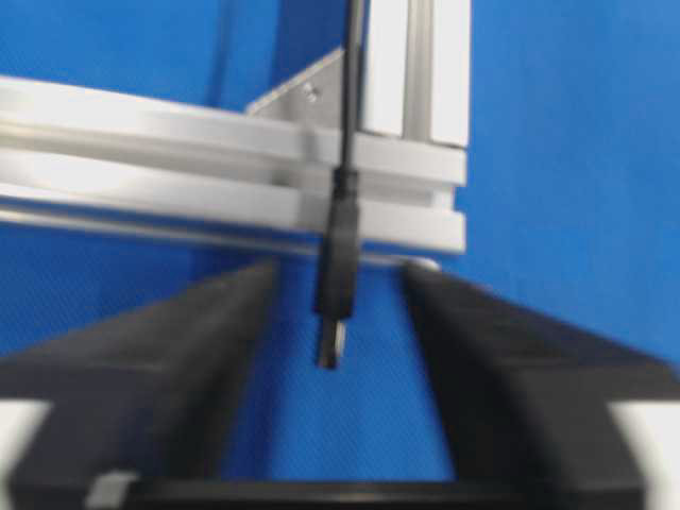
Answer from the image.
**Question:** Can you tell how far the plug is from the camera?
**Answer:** 16 centimetres.

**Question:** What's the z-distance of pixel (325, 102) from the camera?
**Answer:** 19 centimetres.

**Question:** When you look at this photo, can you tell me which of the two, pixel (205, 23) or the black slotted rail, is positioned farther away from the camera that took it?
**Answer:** Not in this picture.

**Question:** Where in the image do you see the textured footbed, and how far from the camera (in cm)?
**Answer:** No textured footbed visible.

